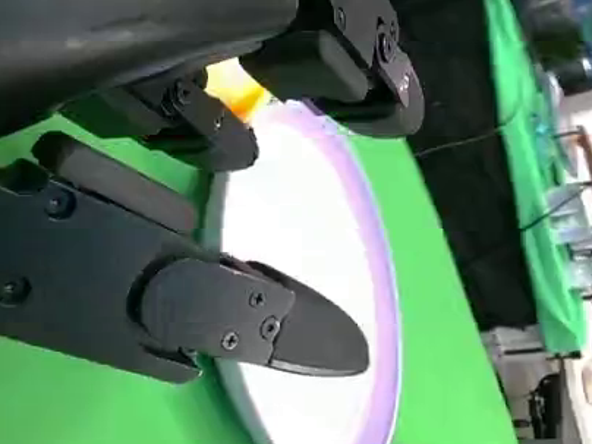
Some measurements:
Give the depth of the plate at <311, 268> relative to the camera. 33.2 cm.
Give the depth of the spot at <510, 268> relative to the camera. 98.4 cm.
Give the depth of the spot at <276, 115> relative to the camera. 29.9 cm.
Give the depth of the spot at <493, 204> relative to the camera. 93.8 cm.
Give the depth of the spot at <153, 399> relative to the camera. 21.0 cm.
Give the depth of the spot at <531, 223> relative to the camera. 93.2 cm.
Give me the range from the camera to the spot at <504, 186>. 91.7 cm.
